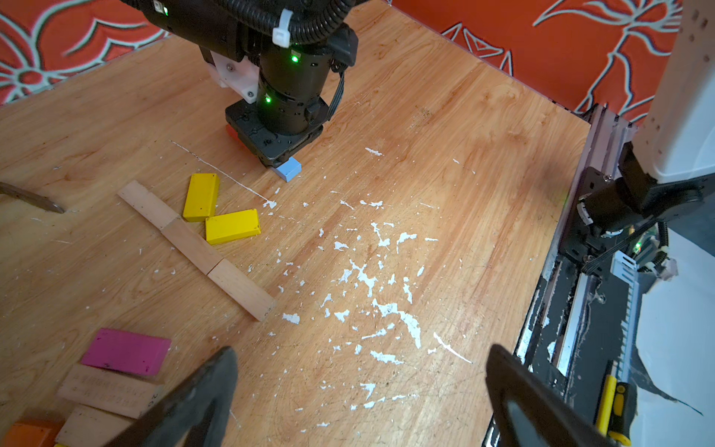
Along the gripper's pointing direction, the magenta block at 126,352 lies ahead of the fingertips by 9.2 cm.
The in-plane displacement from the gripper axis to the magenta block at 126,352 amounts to 22.0 cm left and 12.3 cm down.
